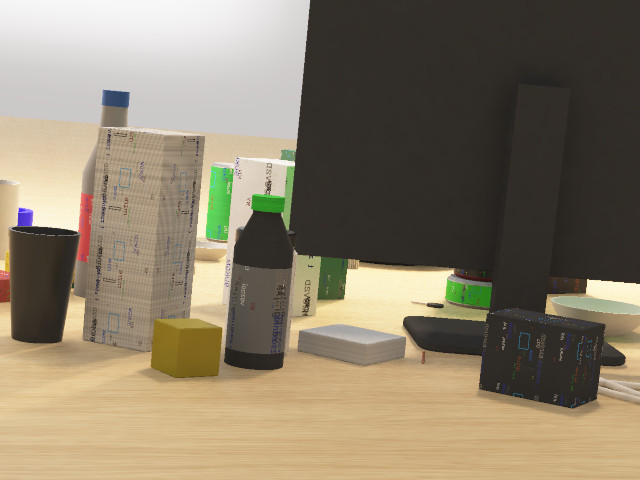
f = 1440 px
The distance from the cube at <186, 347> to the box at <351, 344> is 0.20 m.
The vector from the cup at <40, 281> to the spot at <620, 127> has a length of 0.64 m.
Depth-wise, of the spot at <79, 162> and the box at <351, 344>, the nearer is the box at <351, 344>.
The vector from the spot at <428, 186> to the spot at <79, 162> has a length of 2.31 m.
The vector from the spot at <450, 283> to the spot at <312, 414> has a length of 0.70 m.
